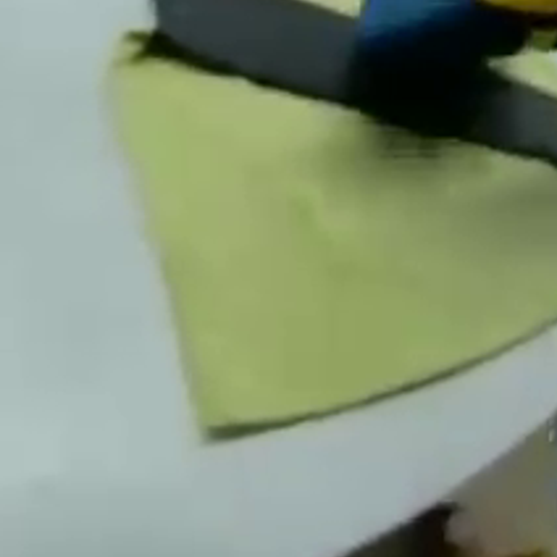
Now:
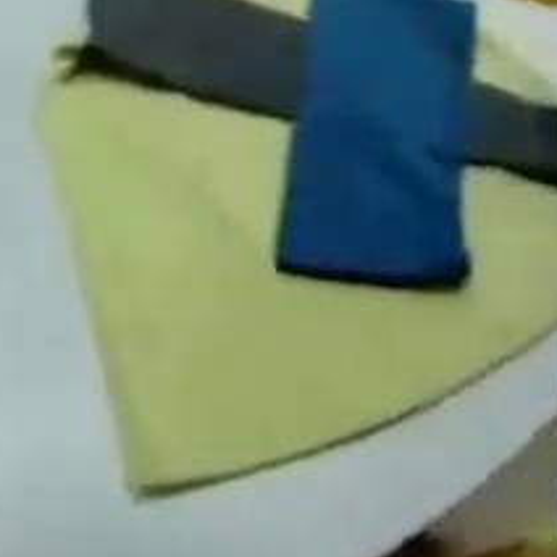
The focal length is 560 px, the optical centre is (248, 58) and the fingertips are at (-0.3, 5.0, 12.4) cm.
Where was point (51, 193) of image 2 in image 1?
[120, 165]
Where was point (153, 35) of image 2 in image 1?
[215, 26]
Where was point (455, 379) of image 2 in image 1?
[504, 339]
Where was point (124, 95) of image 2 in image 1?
[190, 78]
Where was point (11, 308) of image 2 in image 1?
[79, 273]
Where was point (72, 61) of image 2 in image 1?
[140, 45]
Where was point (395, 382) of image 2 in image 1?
[445, 342]
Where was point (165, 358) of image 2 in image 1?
[231, 314]
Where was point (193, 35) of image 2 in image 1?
[251, 27]
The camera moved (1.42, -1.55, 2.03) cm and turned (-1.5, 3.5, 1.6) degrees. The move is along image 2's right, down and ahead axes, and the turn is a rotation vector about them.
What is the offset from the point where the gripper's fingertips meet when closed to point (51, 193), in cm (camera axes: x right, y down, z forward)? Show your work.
In image 1: (120, 165)
Lens distortion: too large to triangulate
Depth ≈ 24.3 cm
Right of the camera ≈ -9.1 cm
Down from the camera ≈ 6.2 cm
Offset = (right, down, depth) - fingertips = (-9.1, 6.2, 24.3) - (-0.3, 5.0, 12.4) = (-8.8, 1.2, 11.9) cm
Between the fingers? no
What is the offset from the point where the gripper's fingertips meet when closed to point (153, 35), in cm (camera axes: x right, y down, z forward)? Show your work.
In image 1: (215, 26)
Lens distortion: small
Without the rotation = (215, 26) rotated by (1.5, -3.5, -1.6) degrees = (179, 12)
Shift in x = 179 - 153 = 26 px
Pixels from centre = 179 - 248 = -69 px
Depth = (focal length × move right - pixels from centre × move ahead) / shift = (560 × 1.42 - (-69) × 2.03) / 26 = (795.2 - (-140.07)) / 26 = 935.27 / 26 = 36.0 cm
Right of the camera = (x - centre x) × depth / focal length = (153 - 248) × 36.0 / 560 = -6.1 cm
Down from the camera = (y - centre y) × depth / focal length = (35 - 58) × 36.0 / 560 = -1.5 cm
Offset = (right, down, depth) - fingertips = (-6.1, -1.5, 36.0) - (-0.3, 5.0, 12.4) = (-5.8, -6.5, 23.6) cm
Between the fingers? no
